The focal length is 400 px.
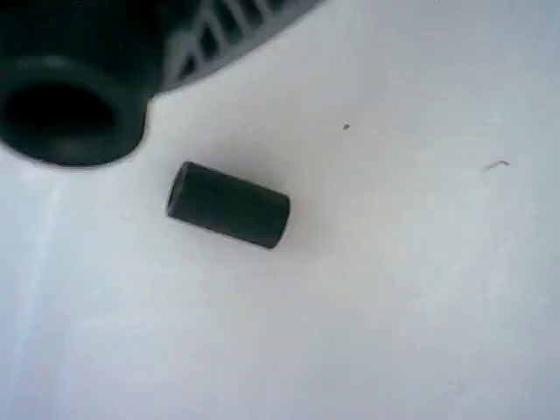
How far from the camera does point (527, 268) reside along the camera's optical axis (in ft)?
0.862

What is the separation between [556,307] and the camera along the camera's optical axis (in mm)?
254

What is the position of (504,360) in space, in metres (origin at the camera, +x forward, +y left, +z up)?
(0.247, -0.142, -0.098)

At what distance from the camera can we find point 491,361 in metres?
0.247

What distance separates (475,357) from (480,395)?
22mm

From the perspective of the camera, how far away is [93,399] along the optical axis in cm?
25.0

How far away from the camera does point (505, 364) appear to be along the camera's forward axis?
0.808 ft

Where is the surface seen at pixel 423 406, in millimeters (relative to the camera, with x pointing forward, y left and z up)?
(241, -90, -122)

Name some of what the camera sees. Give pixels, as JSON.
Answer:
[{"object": "black sleeve", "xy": [66, 109]}]

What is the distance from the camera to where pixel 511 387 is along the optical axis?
0.795 feet

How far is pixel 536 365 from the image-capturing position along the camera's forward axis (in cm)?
24.5

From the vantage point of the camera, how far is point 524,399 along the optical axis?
0.787ft
